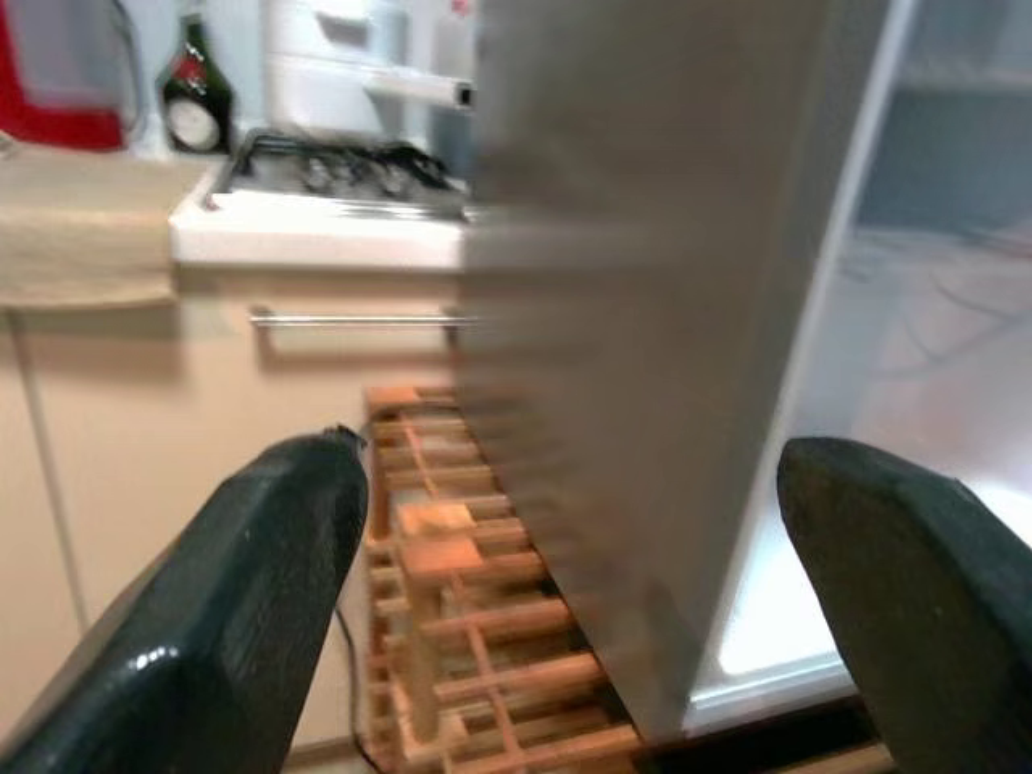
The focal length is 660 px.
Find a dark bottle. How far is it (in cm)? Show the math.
Pixel: (195, 89)
Opposite edges: (160, 76), (223, 76)
Span in pixels = 223 - 160 = 63 px
Physical span ~ 8.0 cm
Depth = focal length * physical span / span in pixels = 660 * 8.0 / 63 = 83.8 cm
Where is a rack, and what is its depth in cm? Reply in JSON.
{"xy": [481, 684], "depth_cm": 34.4}
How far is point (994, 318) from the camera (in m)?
0.507
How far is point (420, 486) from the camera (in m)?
0.527
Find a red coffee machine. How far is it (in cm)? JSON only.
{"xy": [62, 92], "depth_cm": 78.8}
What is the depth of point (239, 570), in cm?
6.2
